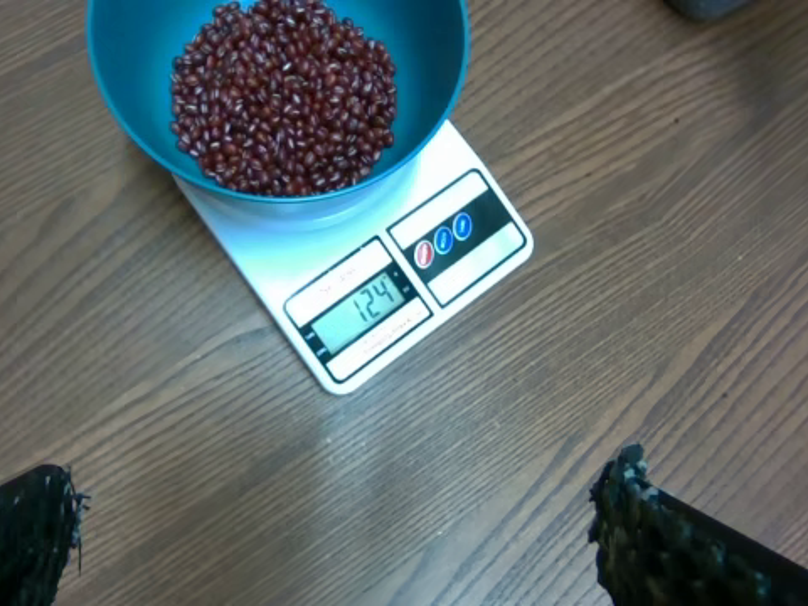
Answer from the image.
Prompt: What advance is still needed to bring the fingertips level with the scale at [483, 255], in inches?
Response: 8.9 inches forward.

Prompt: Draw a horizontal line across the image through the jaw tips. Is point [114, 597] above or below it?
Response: Point [114, 597] appears below the jaw tips in the image.

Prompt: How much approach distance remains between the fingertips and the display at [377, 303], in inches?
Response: Roughly 8.0 inches.

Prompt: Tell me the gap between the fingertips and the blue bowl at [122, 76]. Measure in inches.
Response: 8.9 inches.

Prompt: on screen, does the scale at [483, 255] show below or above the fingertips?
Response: In the frame, the scale at [483, 255] is above the fingertips.

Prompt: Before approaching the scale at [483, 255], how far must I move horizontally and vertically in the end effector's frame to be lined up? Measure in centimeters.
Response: The in-plane displacement from the gripper axis to the scale at [483, 255] amounts to 8.2 centimeters right and 4.1 centimeters down.

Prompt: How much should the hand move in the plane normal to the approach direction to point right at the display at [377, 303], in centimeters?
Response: The in-plane displacement from the gripper axis to the display at [377, 303] amounts to 2.0 centimeters right and 6.1 centimeters down.

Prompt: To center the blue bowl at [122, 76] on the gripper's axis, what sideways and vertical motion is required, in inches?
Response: Move the gripper 3.9 inches left and 2.2 inches up.

